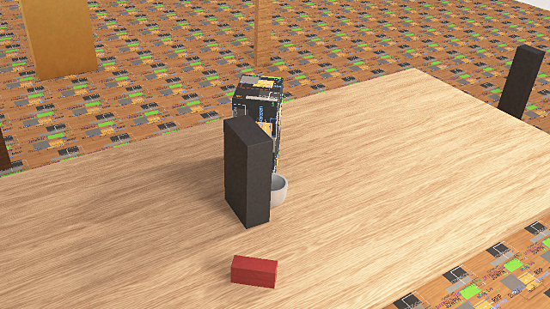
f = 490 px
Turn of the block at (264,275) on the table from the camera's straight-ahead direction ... 83 deg
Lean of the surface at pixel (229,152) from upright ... 0 deg
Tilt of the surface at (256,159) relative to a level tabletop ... 90 deg
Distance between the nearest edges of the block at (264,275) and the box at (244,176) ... 10.6 cm
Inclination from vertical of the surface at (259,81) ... 90 deg
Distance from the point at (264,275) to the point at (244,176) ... 18.0 cm
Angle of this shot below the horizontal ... 34 deg
